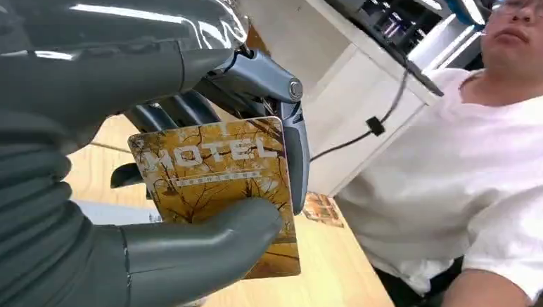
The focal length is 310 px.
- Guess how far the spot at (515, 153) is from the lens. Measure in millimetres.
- 500 mm.
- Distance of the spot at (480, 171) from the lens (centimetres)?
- 52.2 cm.
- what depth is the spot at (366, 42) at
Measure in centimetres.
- 35.9 cm.
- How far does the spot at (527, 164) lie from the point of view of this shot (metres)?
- 0.488 m.
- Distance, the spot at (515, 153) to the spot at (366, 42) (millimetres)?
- 349 mm.
